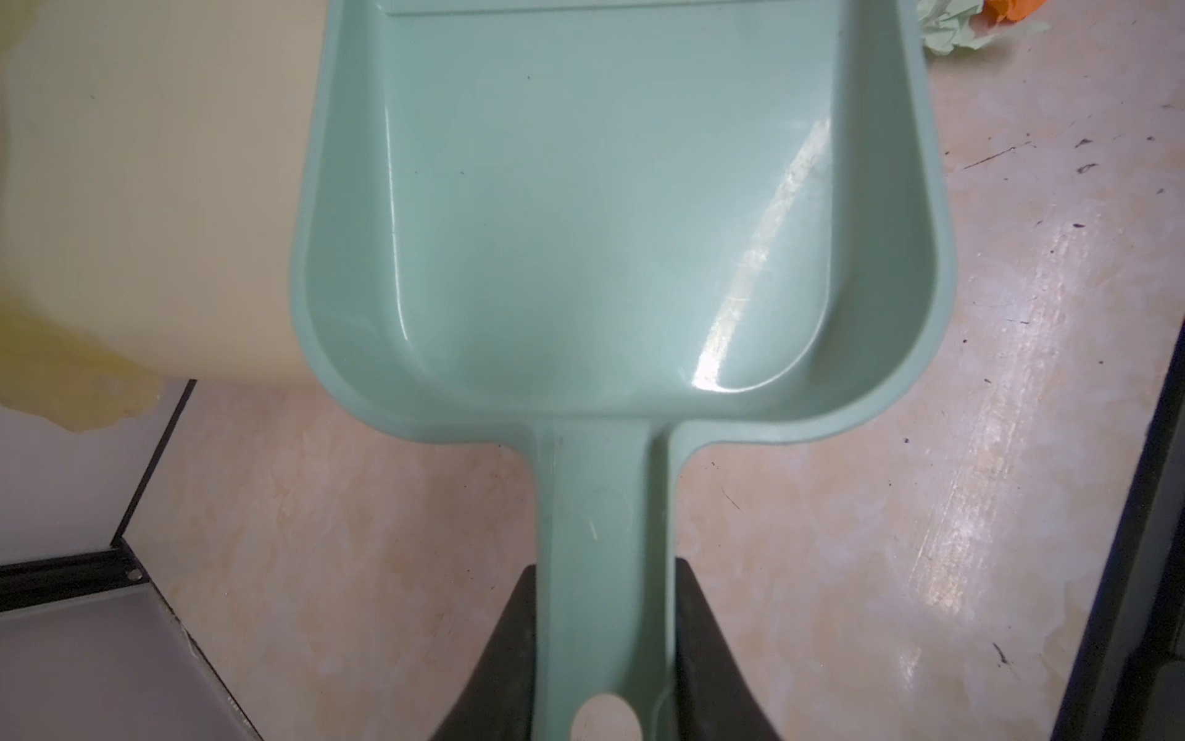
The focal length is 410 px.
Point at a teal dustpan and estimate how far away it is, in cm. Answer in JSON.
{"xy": [623, 255], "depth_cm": 11.3}
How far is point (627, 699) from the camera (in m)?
0.072
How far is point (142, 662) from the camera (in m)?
0.409
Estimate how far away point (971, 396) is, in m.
0.217
